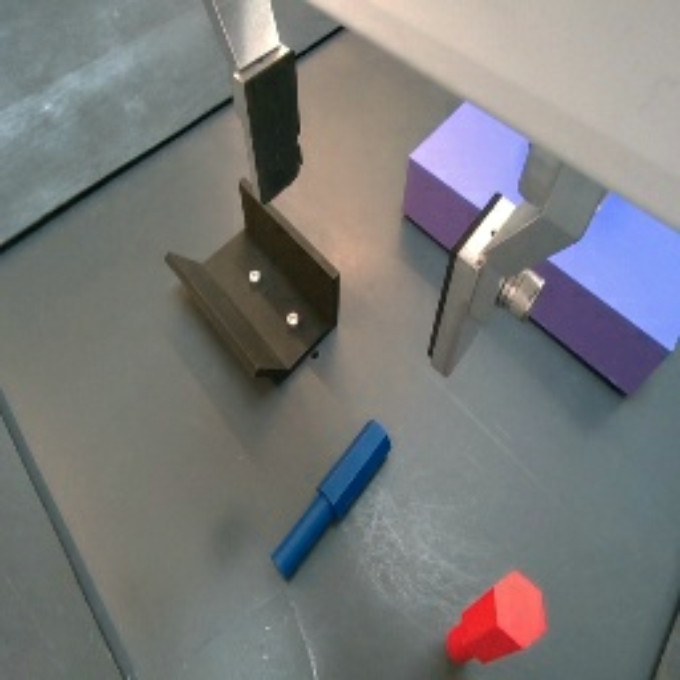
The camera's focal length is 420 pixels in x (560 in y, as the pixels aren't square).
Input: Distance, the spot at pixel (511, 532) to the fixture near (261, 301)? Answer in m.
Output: ~0.235 m
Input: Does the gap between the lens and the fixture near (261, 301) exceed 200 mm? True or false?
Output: True
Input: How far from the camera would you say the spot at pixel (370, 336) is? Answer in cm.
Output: ~35.4 cm
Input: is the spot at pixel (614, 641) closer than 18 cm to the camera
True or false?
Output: False
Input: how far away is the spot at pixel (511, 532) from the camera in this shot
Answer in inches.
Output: ~11.2 in
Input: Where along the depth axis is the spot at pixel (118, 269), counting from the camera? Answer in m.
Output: ~0.383 m
